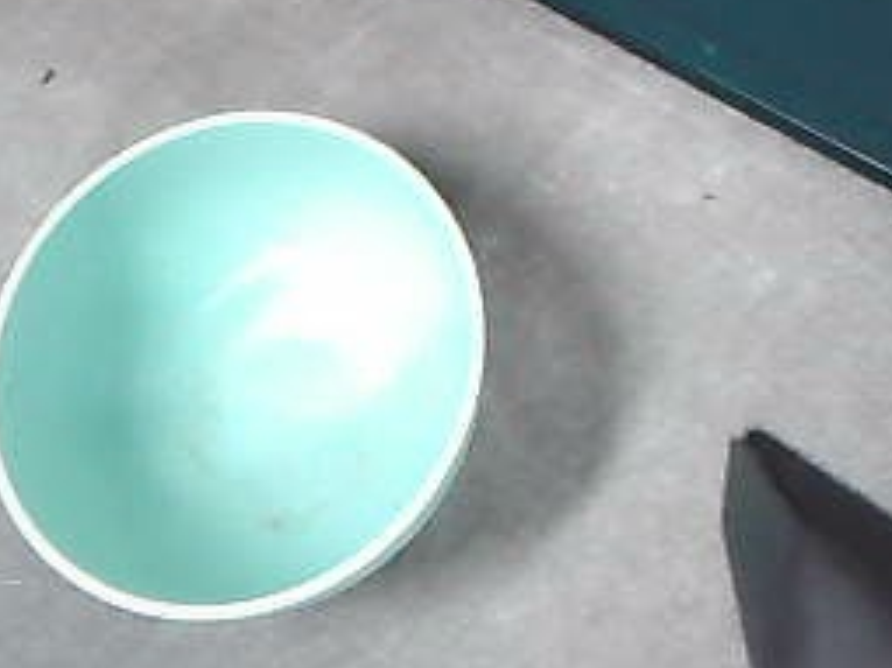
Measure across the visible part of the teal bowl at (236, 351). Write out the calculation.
Physical span ≈ 11.7 cm
Edges: (234, 117), (234, 617)
Span in the image = 617 - 117 = 500 px
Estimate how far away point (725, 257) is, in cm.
39.5
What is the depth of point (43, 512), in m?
0.35
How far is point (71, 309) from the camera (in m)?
0.39
